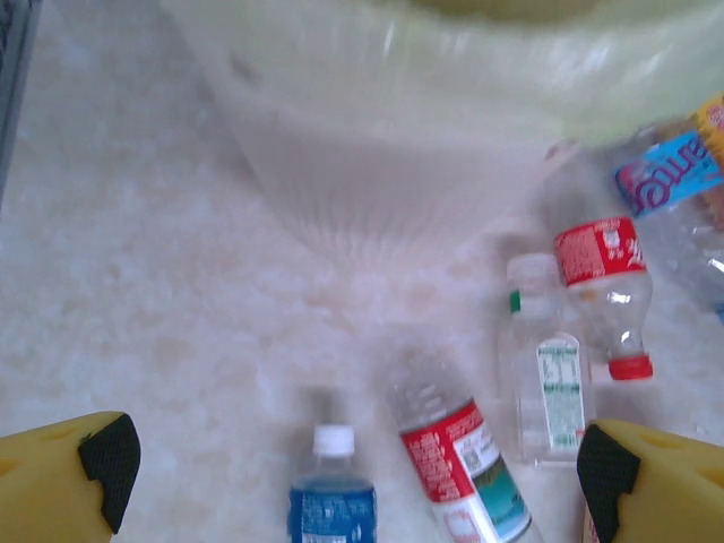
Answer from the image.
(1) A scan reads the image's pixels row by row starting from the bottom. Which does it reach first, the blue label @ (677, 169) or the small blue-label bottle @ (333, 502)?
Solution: the small blue-label bottle
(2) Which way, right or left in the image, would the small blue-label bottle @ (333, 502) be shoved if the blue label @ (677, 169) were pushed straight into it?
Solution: left
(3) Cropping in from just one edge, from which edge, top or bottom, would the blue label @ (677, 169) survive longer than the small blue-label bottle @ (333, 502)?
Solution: bottom
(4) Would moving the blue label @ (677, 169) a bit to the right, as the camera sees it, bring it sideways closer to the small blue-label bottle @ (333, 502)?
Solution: no
